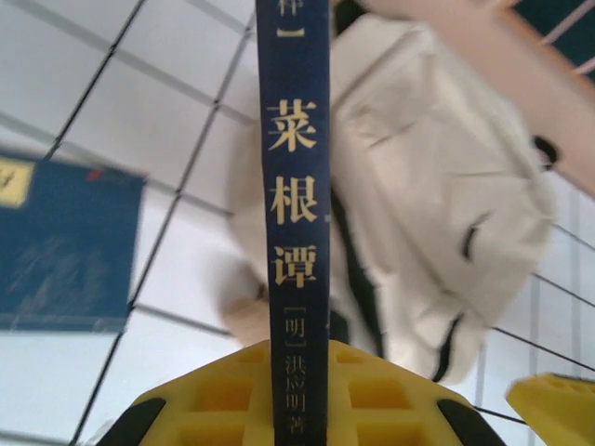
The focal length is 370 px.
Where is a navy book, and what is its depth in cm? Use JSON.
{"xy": [69, 217], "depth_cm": 27.2}
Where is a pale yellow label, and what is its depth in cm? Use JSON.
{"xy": [15, 171], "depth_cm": 26.3}
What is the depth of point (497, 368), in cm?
45.5
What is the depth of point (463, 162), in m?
0.43
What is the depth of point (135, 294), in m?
0.29
